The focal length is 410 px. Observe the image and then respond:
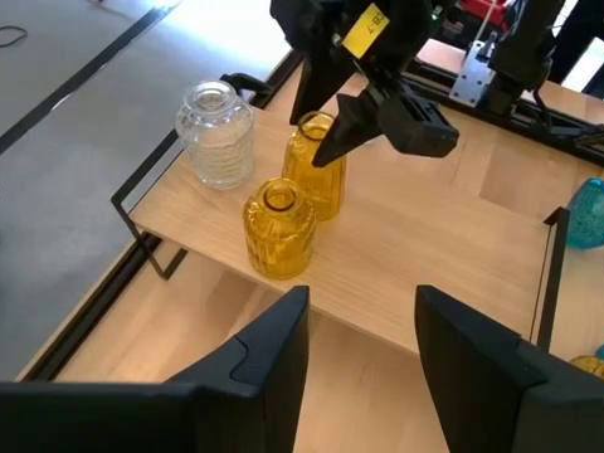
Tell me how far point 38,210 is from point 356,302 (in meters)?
1.55

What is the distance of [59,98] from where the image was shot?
1.83 meters

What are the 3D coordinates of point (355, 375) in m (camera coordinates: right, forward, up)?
(0.065, 0.484, -0.179)

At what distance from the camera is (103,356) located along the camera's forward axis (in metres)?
0.49

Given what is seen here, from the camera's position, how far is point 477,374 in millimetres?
69

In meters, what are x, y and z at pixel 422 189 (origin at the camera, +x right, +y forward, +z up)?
(0.134, 0.448, 0.041)

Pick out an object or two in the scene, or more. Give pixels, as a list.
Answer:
- clear vase [215,132]

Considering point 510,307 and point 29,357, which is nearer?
point 510,307

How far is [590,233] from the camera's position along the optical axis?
1.789 ft

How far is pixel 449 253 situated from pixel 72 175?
1.62 meters

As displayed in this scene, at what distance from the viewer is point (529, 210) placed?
62.6 centimetres

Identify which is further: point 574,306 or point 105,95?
point 105,95

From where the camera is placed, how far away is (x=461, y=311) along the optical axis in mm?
86

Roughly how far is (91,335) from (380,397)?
1.160ft

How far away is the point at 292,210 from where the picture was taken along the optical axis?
1.049ft

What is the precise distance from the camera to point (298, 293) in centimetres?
9.8

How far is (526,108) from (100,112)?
169.4 centimetres

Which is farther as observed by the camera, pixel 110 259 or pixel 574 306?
pixel 110 259
